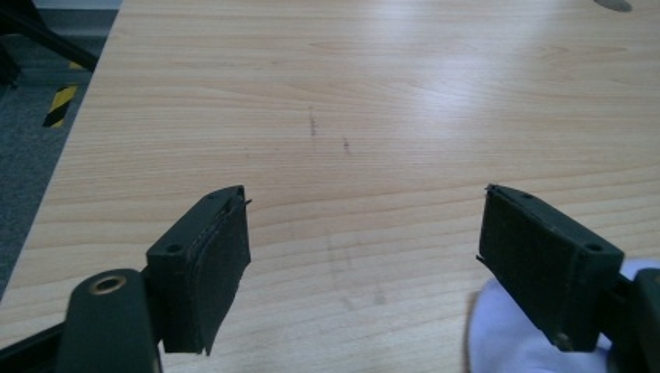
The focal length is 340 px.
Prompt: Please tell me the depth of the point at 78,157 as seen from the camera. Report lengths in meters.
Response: The point at 78,157 sits about 0.195 meters away.

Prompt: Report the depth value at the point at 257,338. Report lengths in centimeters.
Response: Estimated at 14.8 centimeters.

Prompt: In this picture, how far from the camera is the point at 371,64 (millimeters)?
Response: About 279 millimeters.

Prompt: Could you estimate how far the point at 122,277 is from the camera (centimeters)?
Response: That's 6.5 centimeters.

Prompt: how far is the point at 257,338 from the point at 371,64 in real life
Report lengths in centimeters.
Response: Approximately 22.3 centimeters.

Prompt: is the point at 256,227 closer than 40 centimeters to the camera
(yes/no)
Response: yes

